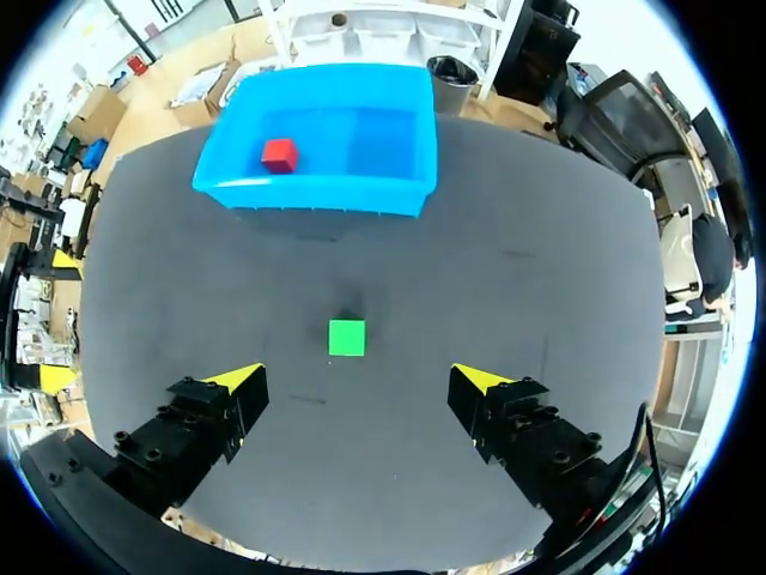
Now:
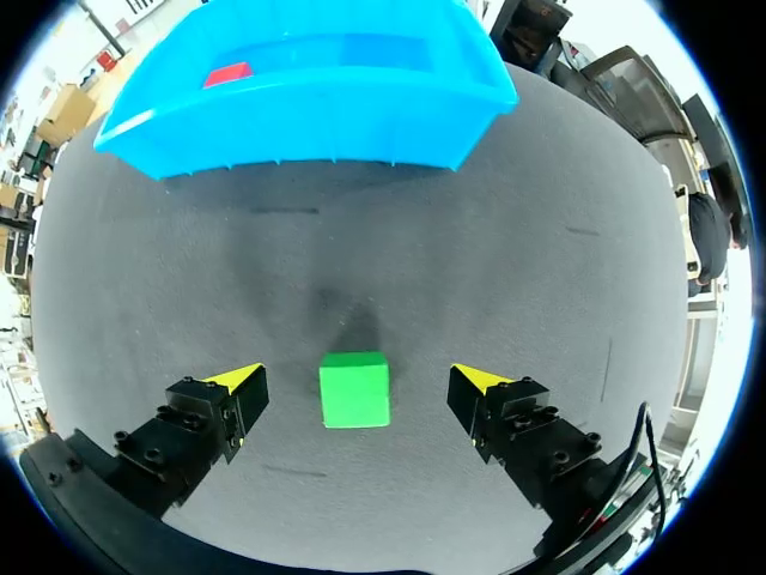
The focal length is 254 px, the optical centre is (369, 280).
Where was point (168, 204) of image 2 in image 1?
[238, 225]
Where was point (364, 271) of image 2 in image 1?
[358, 275]
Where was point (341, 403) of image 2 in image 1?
[339, 339]
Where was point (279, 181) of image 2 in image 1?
[313, 221]
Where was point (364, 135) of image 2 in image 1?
[361, 200]
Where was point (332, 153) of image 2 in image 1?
[344, 207]
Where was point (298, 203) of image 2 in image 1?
[324, 235]
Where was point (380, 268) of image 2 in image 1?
[366, 274]
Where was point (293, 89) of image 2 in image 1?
[323, 183]
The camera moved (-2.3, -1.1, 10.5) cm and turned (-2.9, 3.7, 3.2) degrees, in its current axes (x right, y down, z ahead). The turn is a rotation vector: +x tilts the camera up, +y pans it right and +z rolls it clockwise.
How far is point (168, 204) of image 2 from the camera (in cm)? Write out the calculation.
Match in image 1: (238, 225)
Lens distortion: too large to triangulate
Depth: about 12.7 cm
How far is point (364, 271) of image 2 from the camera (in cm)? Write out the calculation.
Match in image 1: (358, 275)
Lens distortion: small
With the camera's turn undone = (358, 275) rotated by (2.9, -3.7, -3.2) degrees = (341, 263)
Parallax in x = 341 - 364 = -23 px
Pixels from centre = 341 - 369 = -28 px
Depth = (focal length * move right - pixels from centre * move ahead) / parallax = (254 * (-2.3) - (-28) * 10.5) / (-23) = (-584.2 - (-294)) / (-23) = -290.2 / (-23) = 12.6 cm
